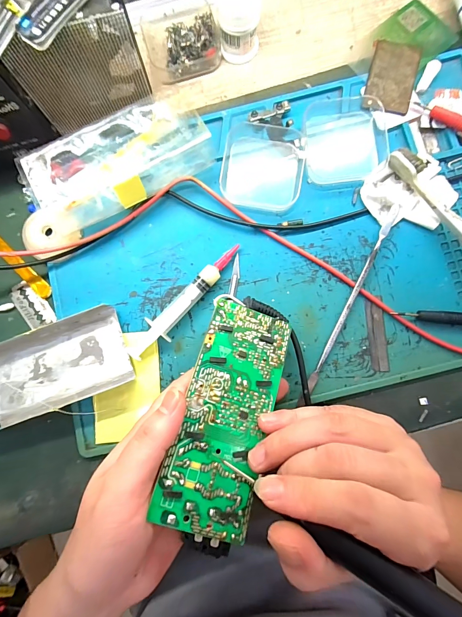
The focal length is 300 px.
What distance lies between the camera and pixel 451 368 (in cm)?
22.5

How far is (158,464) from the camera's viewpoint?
0.16 meters

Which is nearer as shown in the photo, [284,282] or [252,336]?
[252,336]

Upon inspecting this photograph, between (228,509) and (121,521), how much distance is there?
57 mm

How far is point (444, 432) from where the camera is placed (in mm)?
907

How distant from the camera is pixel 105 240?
0.25 meters

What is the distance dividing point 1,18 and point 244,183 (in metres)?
0.17

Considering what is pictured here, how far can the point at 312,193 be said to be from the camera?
24.4cm

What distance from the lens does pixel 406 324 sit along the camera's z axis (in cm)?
22.6

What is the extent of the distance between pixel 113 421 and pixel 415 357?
0.771ft

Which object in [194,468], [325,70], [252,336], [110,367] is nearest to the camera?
[194,468]

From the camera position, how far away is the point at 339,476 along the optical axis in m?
0.14

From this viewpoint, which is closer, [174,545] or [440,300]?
[174,545]

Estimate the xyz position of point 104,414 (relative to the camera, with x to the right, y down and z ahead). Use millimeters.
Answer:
(-97, 81, 229)

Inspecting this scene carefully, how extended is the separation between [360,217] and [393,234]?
0.03m

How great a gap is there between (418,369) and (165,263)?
0.21m

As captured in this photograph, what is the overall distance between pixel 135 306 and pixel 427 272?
0.23 m

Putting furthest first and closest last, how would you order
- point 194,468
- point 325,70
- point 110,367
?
point 325,70 → point 110,367 → point 194,468

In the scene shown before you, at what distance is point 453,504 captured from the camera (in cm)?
23.1

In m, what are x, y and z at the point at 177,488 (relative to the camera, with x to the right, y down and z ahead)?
(-0.029, 0.099, 0.164)

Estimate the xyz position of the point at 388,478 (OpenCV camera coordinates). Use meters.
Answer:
(0.076, 0.082, 0.143)

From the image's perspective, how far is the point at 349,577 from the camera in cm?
14.1
